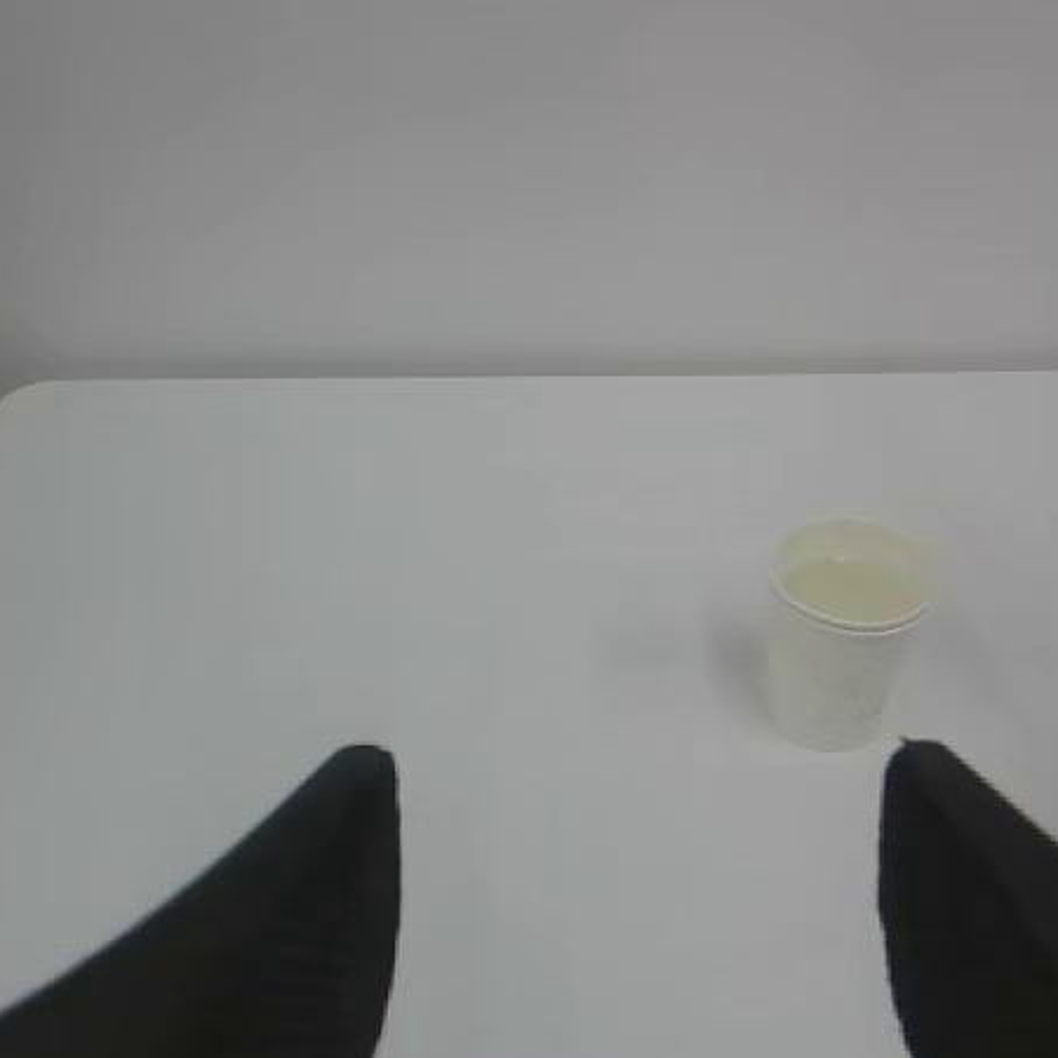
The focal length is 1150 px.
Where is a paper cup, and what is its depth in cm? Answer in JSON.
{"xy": [842, 631], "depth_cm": 46.2}
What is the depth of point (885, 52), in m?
0.643
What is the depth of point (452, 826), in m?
0.470
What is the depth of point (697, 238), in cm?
71.0
